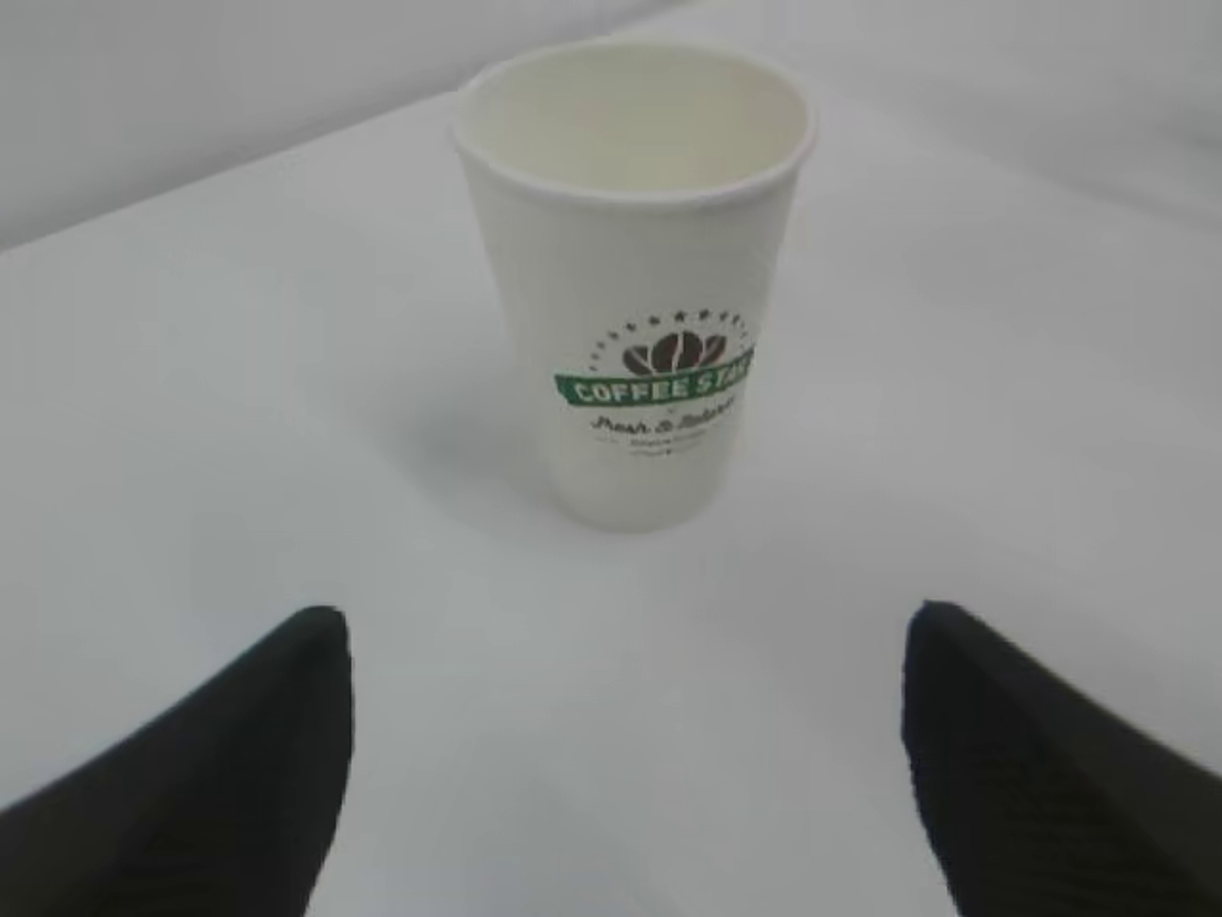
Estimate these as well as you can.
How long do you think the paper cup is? 12 cm.
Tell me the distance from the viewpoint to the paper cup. It's about 21 cm away.
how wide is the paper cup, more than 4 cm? yes
